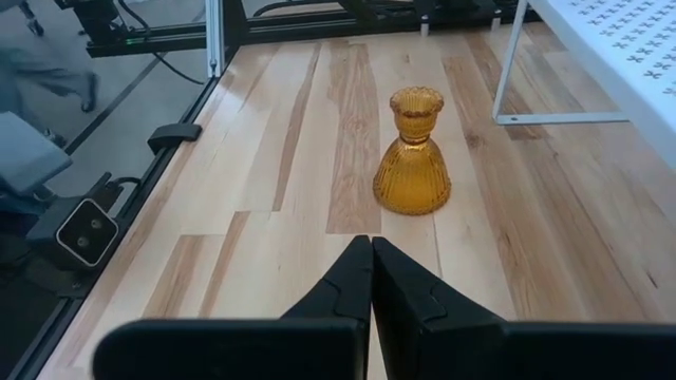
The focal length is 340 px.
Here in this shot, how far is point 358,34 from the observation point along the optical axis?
554 mm

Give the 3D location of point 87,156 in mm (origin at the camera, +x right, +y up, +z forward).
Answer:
(-1244, 177, 1691)

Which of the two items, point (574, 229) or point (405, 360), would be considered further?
point (574, 229)

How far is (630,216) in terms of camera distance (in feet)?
0.863

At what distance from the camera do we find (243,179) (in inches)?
13.42

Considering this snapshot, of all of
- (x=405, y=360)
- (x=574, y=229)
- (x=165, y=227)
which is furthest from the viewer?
(x=165, y=227)

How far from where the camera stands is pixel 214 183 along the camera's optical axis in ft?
1.121

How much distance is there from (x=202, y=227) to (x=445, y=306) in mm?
279

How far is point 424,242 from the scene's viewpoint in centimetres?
26.9

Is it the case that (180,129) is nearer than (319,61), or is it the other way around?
(180,129)

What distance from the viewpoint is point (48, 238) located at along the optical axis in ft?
0.793

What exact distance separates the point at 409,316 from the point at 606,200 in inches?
11.70

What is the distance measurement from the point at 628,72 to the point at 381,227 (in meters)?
0.180

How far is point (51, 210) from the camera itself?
258 mm

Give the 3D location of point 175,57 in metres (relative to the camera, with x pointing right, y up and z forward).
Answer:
(-0.272, 0.227, 0.573)

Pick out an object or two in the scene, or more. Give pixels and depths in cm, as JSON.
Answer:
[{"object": "squat amber holder", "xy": [411, 168], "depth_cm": 27.4}]

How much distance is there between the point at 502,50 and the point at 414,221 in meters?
0.332

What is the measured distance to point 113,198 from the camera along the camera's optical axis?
30.4cm
